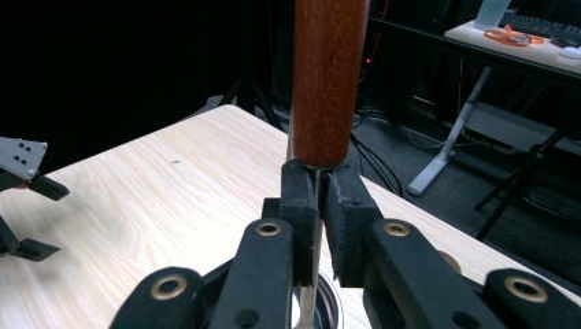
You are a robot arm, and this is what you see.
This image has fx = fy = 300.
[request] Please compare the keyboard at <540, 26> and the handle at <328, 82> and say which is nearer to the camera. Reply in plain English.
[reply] The closer one is the handle.
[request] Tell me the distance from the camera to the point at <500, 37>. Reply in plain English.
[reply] It's 1.013 m away.
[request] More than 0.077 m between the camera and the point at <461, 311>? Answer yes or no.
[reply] No
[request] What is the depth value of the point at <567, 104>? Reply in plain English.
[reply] 1.574 m or so.
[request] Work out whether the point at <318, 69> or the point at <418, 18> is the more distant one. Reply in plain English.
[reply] I think the point at <418, 18>.
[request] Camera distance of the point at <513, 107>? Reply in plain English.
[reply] Approximately 1.714 m.
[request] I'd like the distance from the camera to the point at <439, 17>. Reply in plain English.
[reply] Depth: 1.687 m.
